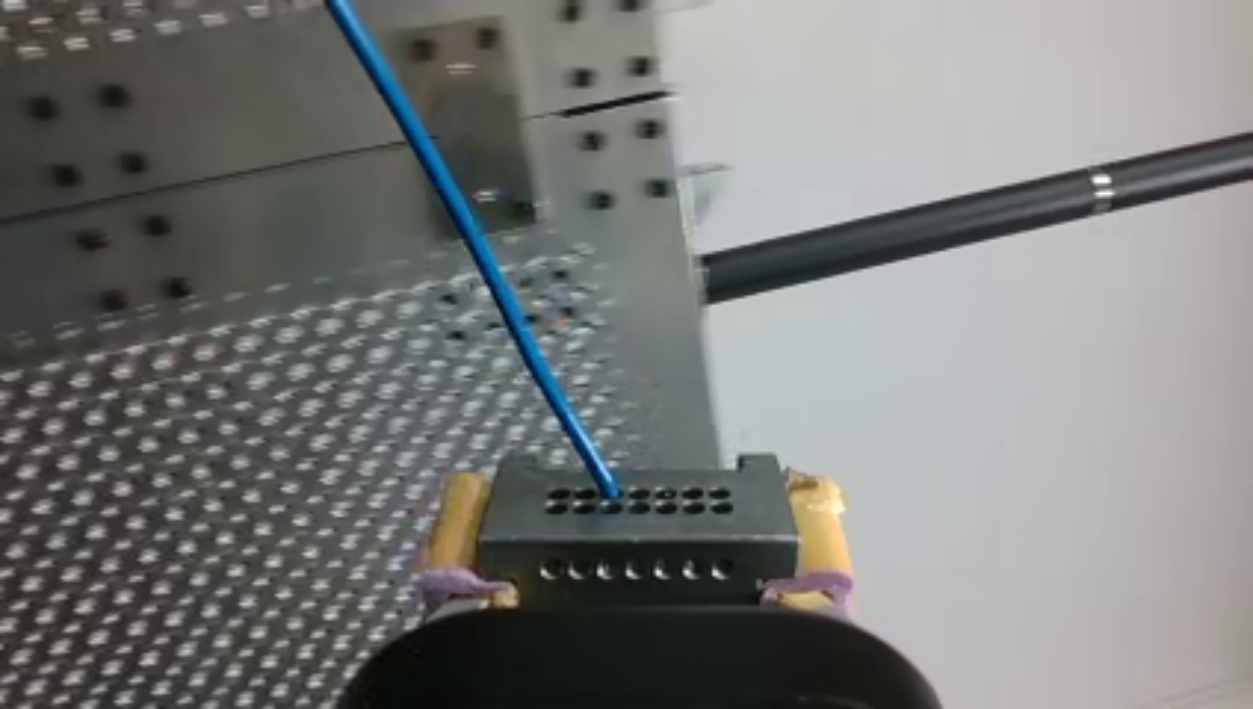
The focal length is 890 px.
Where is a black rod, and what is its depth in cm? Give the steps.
Pixel: (873, 243)
Opposite edges: (974, 196), (985, 242)
Apparent size = sqrt((985 - 974)^2 + (242 - 196)^2) = 47 px
Physical size ≈ 2.8 cm
Distance from the camera = focal length * physical size / apparent size = 890 * 2.8 / 47 = 53.0 cm
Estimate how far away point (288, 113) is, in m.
0.42
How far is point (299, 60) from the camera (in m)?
0.42
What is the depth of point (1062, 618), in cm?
71.0
